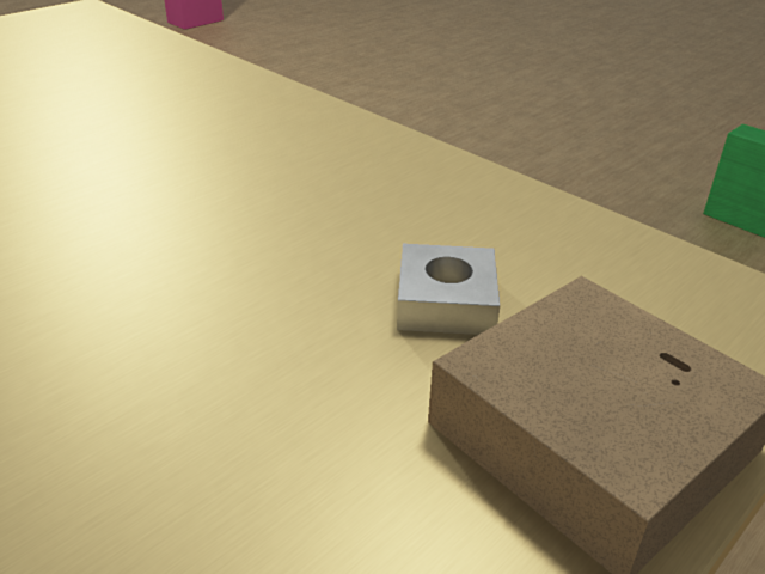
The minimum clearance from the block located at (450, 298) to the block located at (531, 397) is 1 inch.
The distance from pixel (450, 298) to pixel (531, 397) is 5 inches.
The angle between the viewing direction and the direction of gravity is 54°.
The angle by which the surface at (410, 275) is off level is 0°.
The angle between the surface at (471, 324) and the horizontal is 90°.
